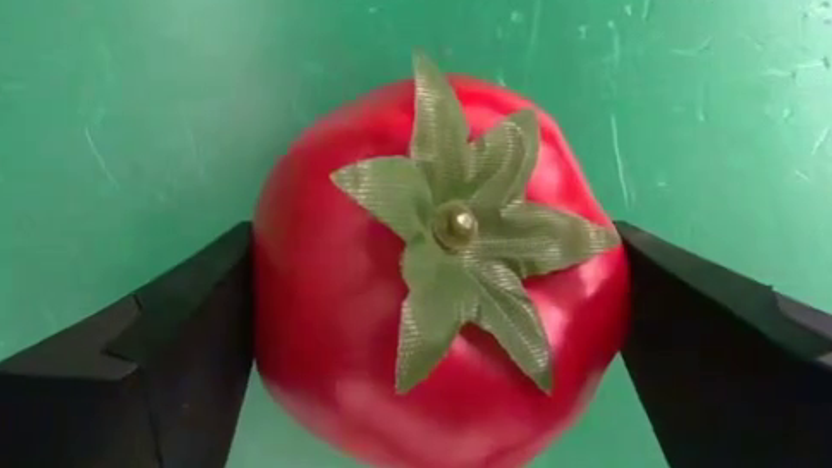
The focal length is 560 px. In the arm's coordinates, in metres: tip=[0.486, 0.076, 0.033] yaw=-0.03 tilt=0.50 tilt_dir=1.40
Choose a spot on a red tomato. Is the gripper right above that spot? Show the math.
Red tomato: at (440, 274)
Where the gripper would land: (450, 253)
Gap right in the picture ~ -0.007 m
Gap up in the picture ~ -0.001 m
Picture right, in the arm's axes = (cos(yaw), sin(yaw)) = (cos(-0.03), sin(-0.03)) = (1.000, -0.030)
Picture up, in the arm's axes = (-sin(yaw), cos(yaw)) = (0.030, 1.000)
Move = gap right * picture right + gap up * picture up = -0.007 * (1.000, -0.030) + (-0.001) * (0.030, 1.000) = (-0.007, -0.001) m
Goal = tip + move = (0.486, 0.076) + (-0.007, -0.001) = (0.479, 0.075) m
Length of the move = sqrt((-0.007)**2 + (-0.001)**2) = 0.007 m
Lined up (within 0.02 m)? 0.007 < 0.02, so yes
